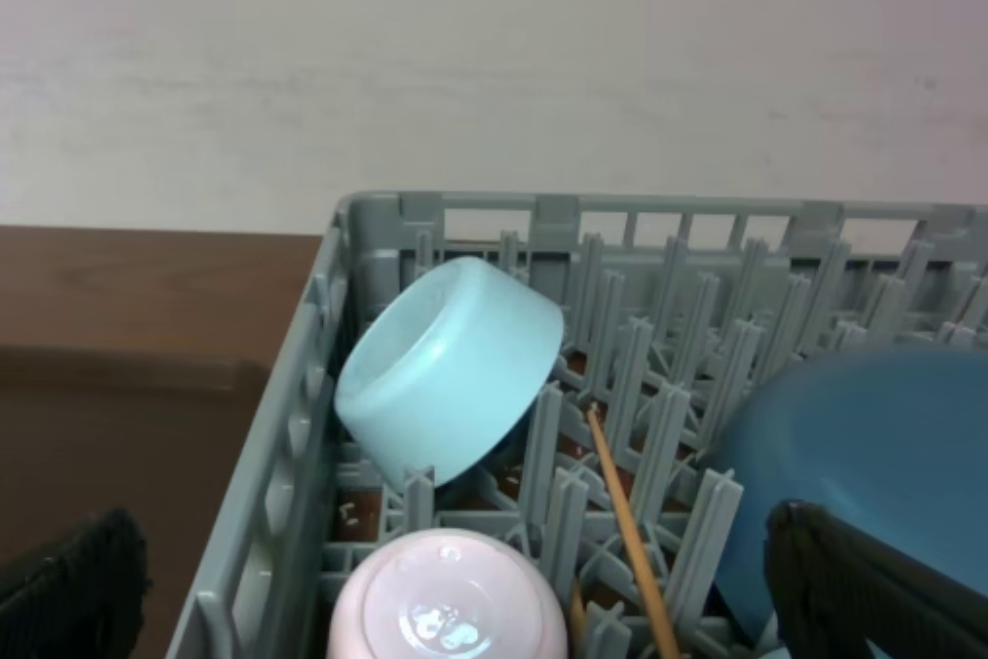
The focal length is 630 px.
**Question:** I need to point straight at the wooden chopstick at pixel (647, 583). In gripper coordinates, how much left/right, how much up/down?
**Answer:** To line the gripper up with the wooden chopstick at pixel (647, 583) in its own frame, it should move 85 millimetres right and 132 millimetres down.

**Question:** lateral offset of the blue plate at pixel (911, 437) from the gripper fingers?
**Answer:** 169 millimetres right to line up with the blue plate at pixel (911, 437).

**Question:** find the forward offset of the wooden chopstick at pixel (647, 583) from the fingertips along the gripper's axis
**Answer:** Roughly 120 millimetres ahead of the tips.

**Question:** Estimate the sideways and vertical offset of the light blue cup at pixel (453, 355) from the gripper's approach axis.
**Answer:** The in-plane displacement from the gripper axis to the light blue cup at pixel (453, 355) amounts to 4 millimetres right and 44 millimetres down.

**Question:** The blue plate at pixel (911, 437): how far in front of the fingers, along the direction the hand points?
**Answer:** 119 millimetres along the approach axis.

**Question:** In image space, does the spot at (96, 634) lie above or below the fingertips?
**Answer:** In the 2D image, the spot at (96, 634) is below the fingertips.

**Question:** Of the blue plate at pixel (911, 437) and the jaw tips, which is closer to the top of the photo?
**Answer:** The blue plate at pixel (911, 437) is closer to the top edge than the jaw tips.

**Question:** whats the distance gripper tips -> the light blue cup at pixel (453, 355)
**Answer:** 158 millimetres from the fingertips.

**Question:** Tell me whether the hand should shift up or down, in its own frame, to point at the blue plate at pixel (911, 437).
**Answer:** In gripper coordinates, pointing straight at the blue plate at pixel (911, 437) requires the gripper to move down.

